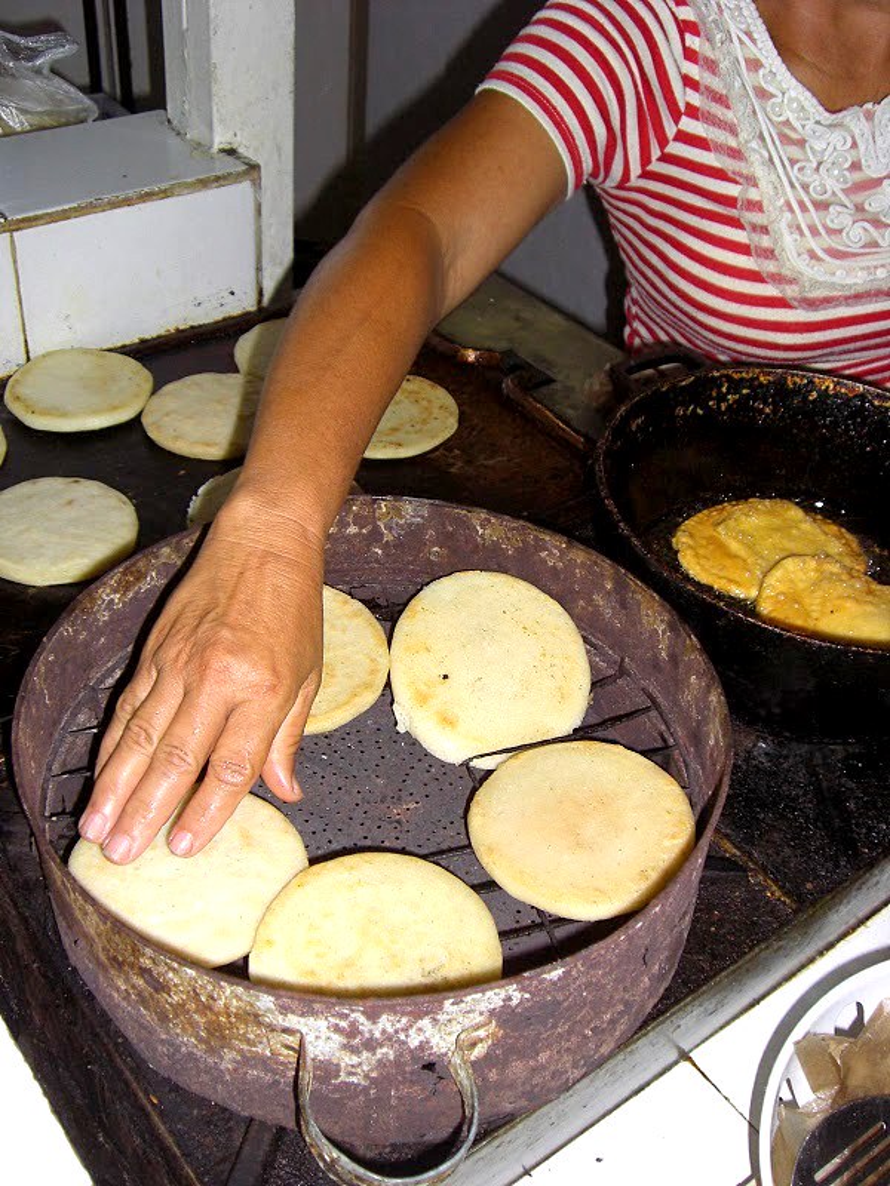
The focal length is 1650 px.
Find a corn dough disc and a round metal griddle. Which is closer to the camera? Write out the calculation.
Corn dough disc: at (377, 930), depth: about 69.8 cm
Round metal griddle: at (387, 811), depth: about 77.3 cm
Depths: 69.8 < 77.3
Answer: corn dough disc
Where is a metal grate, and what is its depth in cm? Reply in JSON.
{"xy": [395, 787], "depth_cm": 78.4}
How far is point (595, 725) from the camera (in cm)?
80.9
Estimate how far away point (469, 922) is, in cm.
70.7
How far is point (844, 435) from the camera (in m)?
0.944
